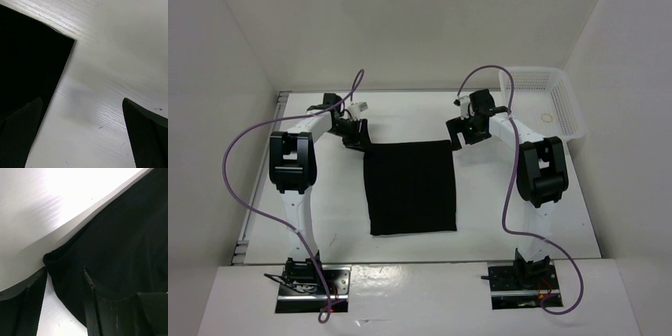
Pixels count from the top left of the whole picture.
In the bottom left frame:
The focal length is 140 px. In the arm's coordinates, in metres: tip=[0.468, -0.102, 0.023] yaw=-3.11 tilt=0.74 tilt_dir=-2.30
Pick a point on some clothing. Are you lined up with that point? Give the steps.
Clothing: at (131, 238)
Spot straight below the gripper: (58, 265)
Offset right in the picture: about 0.130 m
Offset up in the picture: about 0.014 m
Picture right, in the arm's axes = (cos(yaw), sin(yaw)) = (cos(-3.11), sin(-3.11)) = (-1.000, -0.032)
Picture up, in the arm's axes = (-sin(yaw), cos(yaw)) = (0.032, -1.000)
Move = offset right * picture right + offset up * picture up = 0.130 * (-1.000, -0.032) + 0.014 * (0.032, -1.000) = (-0.130, -0.018) m
New position = tip + move = (0.468, -0.102) + (-0.130, -0.018) = (0.338, -0.120) m
Length of the move = sqrt((-0.130)^2 + (-0.018)^2) = 0.131 m
Lined up (within 0.02 m)? 0.131 >= 0.02, so no
